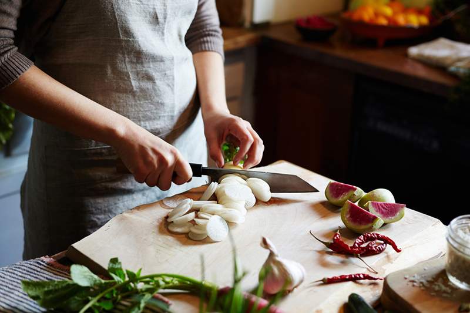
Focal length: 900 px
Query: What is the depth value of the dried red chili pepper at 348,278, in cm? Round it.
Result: 131 cm.
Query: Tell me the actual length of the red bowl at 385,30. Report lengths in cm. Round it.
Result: 25 cm.
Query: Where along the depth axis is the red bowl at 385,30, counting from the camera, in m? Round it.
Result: 2.52 m.
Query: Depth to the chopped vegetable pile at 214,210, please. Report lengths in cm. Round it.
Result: 144 cm.
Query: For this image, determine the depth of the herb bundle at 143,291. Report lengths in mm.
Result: 1254 mm.
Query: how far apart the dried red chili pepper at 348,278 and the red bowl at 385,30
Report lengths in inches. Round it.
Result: 53 in.
